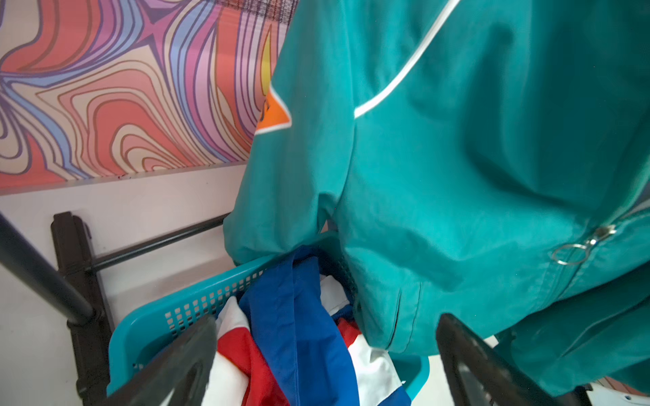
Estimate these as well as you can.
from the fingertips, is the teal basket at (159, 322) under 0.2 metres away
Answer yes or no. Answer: No
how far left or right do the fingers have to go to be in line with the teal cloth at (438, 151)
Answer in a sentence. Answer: The lateral offset of the teal cloth at (438, 151) from the gripper fingertips is 0.089 metres to the right.
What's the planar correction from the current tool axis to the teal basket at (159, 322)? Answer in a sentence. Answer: In gripper coordinates, pointing the fingers straight at the teal basket at (159, 322) calls for a shift of 0.216 metres to the left and 0.176 metres down.
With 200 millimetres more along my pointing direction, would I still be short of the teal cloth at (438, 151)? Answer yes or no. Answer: No
